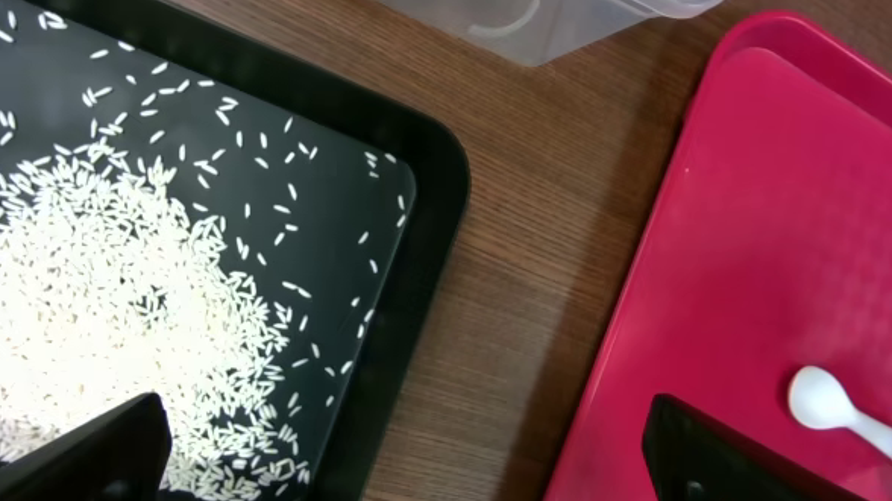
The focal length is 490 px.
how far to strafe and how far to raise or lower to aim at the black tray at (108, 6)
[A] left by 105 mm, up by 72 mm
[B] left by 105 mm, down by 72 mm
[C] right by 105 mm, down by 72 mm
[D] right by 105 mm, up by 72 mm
A
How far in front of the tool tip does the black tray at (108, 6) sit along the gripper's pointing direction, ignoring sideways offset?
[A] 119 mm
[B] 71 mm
A
